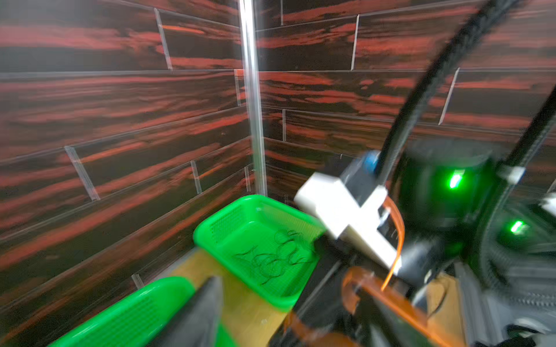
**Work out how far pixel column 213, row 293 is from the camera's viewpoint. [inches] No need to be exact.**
3

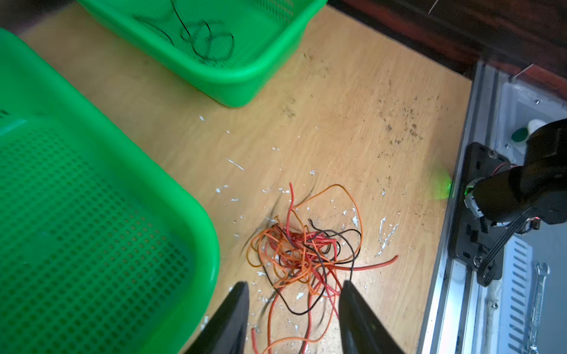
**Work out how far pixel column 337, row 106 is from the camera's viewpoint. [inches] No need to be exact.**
13

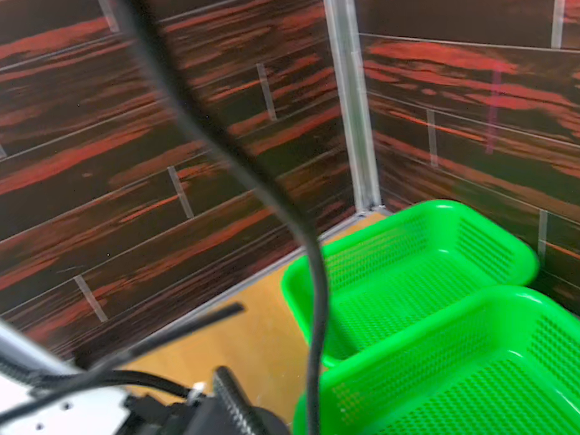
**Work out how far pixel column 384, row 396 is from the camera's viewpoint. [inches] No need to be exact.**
22

